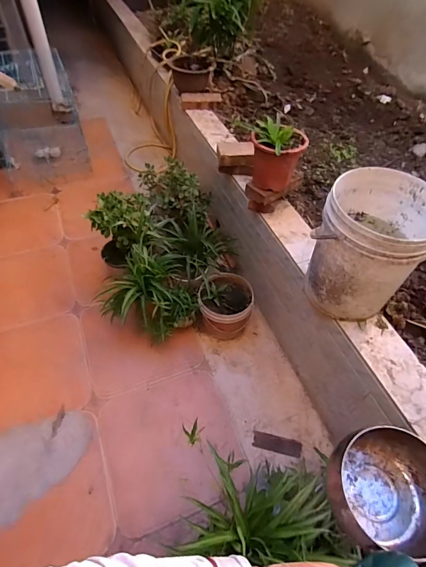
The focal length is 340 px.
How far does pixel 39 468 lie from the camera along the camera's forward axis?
4.083 feet

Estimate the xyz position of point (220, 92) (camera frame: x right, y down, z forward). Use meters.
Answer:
(0.042, -1.136, 2.034)

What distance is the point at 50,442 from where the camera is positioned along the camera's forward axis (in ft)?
4.282

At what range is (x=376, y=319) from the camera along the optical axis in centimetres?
109.1

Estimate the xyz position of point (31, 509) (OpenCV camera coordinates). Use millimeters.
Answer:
(-615, 770, 1166)

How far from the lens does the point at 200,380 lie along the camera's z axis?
1.487 m

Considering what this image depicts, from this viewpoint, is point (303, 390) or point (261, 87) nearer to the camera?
point (303, 390)

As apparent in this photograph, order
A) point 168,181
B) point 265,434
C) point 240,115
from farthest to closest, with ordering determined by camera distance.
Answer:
point 240,115, point 168,181, point 265,434

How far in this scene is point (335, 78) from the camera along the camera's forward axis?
236.8 cm

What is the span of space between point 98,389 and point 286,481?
0.855m

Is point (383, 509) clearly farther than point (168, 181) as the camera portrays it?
No

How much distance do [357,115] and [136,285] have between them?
1.652 meters

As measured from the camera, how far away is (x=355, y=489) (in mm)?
488

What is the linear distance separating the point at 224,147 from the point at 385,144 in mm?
888

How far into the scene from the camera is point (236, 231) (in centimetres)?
172.8

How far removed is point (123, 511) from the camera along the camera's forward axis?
1224 mm

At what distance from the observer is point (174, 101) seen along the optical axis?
7.001ft

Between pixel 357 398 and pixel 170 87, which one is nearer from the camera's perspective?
pixel 357 398

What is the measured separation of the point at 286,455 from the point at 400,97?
2262mm

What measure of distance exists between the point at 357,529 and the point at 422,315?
884 millimetres

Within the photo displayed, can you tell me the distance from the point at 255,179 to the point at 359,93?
59.73 inches

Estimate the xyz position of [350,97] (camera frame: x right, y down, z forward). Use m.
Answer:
(0.881, -1.189, 2.198)

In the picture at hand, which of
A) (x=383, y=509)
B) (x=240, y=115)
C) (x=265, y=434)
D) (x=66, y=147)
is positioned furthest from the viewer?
(x=66, y=147)
